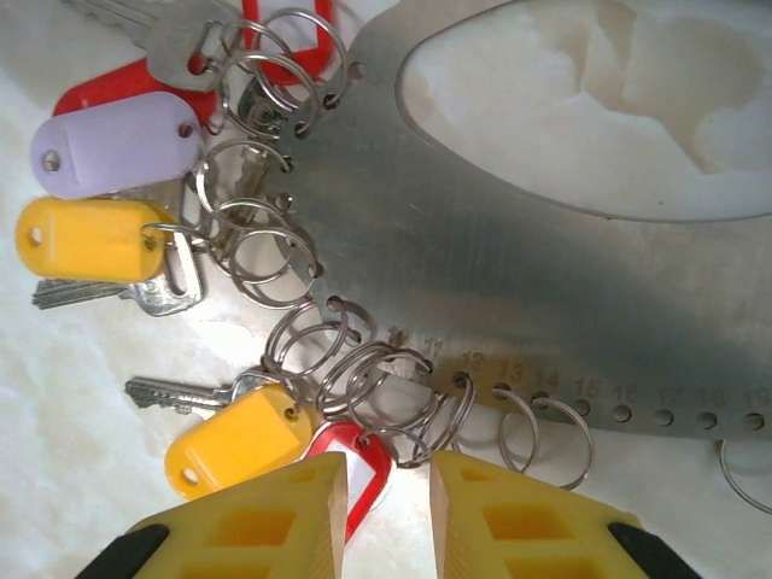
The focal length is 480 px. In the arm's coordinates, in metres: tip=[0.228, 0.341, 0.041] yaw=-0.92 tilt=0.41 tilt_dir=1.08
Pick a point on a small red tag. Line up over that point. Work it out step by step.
Small red tag: at (360, 473)
Spot straight below the gripper: (409, 420)
Gap right in the picture ≈ -0.012 m
Gap up in the picture ≈ -0.014 m
Picture right, in the arm's axes = (cos(yaw), sin(yaw)) = (cos(-0.92), sin(-0.92)) = (0.606, -0.796)
Picture up, in the arm's axes = (-sin(yaw), cos(yaw)) = (0.796, 0.606)
Move = gap right × picture right + gap up × picture up = -0.012 × (0.606, -0.796) + (-0.014) × (0.796, 0.606) = (-0.018, 0.001) m
Target = tip + move = (0.228, 0.341) + (-0.018, 0.001) = (0.210, 0.342) m
Distance to move = √((-0.018)² + 0.001²) = 0.018 m
Lined up before moving (within 0.02 m)? 0.018 < 0.02, so yes
